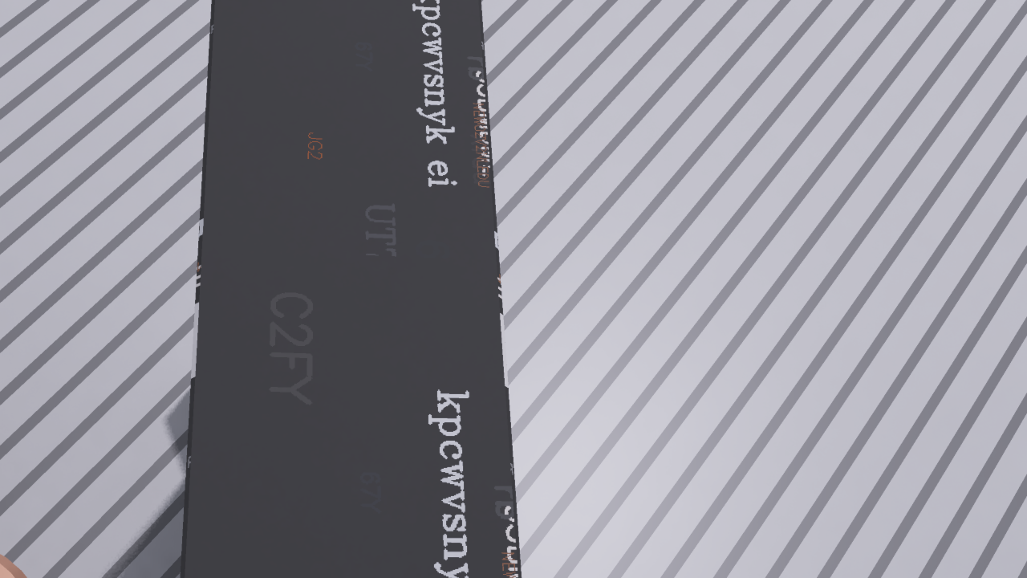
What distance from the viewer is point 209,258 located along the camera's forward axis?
1.101 feet

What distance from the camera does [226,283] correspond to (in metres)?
0.333

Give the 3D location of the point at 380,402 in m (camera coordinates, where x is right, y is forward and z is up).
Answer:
(-0.025, 0.323, -0.021)

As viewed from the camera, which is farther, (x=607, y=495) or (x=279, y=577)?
(x=607, y=495)

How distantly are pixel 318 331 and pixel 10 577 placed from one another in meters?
0.290

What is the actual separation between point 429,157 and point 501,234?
0.375 m

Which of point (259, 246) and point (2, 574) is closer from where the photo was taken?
point (259, 246)

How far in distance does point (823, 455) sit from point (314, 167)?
0.390 meters

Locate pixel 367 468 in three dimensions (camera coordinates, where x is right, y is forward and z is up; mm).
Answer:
(-27, 314, -33)

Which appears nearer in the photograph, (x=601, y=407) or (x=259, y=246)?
(x=259, y=246)

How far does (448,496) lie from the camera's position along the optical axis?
12.34 inches

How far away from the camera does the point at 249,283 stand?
33.4cm

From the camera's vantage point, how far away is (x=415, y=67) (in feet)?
1.223

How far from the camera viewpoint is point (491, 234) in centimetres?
35.0

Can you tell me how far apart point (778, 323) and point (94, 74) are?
31.4 centimetres

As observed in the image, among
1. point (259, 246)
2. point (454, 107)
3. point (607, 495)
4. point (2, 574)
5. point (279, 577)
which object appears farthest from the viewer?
point (607, 495)

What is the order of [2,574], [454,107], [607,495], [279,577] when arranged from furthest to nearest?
[607,495]
[2,574]
[454,107]
[279,577]

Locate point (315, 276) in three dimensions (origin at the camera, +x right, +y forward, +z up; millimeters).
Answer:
(-39, 337, 2)

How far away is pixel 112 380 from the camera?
2.177 feet

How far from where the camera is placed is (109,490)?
2.088 feet

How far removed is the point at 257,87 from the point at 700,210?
0.418m

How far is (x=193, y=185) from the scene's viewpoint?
72.4 centimetres

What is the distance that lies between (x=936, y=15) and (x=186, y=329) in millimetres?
410
